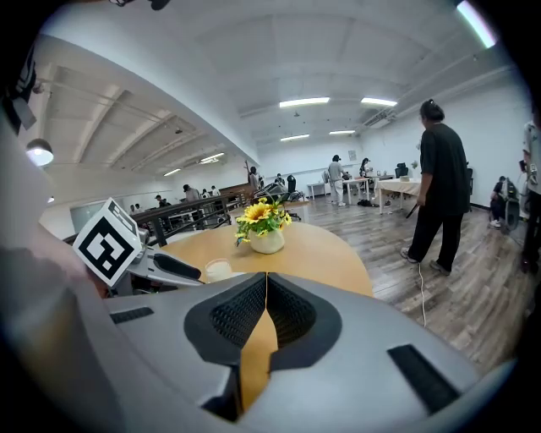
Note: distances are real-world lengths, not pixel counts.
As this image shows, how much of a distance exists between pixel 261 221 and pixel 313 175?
5.751 m

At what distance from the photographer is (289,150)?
534.8cm

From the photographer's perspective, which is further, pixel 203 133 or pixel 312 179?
pixel 312 179

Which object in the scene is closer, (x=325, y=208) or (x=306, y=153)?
(x=325, y=208)

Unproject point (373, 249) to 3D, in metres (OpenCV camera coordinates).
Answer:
(1.345, 0.477, 1.364)

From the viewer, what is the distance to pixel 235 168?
519.6cm

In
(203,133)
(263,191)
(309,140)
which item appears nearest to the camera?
(263,191)

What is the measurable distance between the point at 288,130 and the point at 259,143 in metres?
1.398

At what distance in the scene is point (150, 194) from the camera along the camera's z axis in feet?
15.471

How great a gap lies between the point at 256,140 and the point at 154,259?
576.2 centimetres

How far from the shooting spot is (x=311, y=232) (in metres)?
0.537

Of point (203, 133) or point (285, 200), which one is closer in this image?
point (285, 200)

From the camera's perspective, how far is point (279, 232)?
0.442 meters

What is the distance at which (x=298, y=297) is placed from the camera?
67 millimetres

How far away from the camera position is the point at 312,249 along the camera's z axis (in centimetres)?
40.1

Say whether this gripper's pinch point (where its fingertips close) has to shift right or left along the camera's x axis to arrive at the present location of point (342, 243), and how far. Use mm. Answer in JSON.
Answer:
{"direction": "right", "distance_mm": 255}

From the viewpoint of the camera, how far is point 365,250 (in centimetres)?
140.8

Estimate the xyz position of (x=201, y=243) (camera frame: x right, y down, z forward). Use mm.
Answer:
(-367, 166, 635)

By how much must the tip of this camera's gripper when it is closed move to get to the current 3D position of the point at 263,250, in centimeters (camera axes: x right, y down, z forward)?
(-1.5, 7.6, 32.4)

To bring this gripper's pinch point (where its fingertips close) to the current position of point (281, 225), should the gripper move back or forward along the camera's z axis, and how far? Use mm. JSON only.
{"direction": "forward", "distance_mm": 282}

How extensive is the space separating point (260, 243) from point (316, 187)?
587.7 centimetres

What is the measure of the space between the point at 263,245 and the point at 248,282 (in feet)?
1.129

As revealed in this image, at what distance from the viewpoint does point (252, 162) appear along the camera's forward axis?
186.76 inches

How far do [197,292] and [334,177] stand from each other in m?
4.361

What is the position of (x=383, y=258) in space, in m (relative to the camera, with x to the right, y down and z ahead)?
(1.329, 0.528, 1.159)

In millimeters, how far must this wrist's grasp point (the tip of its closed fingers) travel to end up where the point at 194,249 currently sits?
600

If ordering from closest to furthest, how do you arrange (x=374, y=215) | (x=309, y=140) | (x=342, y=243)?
(x=342, y=243) → (x=374, y=215) → (x=309, y=140)
